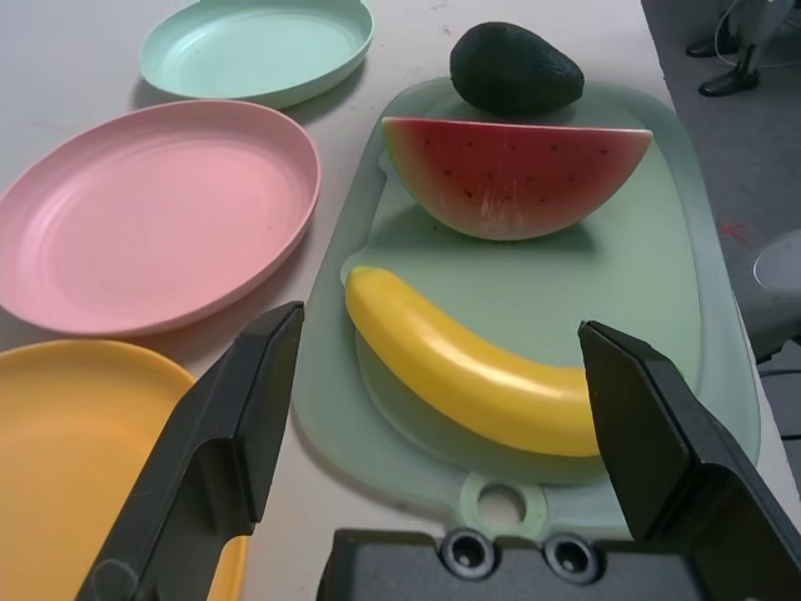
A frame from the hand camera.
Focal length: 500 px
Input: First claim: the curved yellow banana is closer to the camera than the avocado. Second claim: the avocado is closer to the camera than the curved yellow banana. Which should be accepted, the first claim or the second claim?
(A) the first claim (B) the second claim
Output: A
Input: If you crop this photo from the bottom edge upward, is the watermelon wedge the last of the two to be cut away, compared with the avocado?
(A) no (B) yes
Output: A
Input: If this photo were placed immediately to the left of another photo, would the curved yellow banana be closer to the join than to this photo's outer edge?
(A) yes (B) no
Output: A
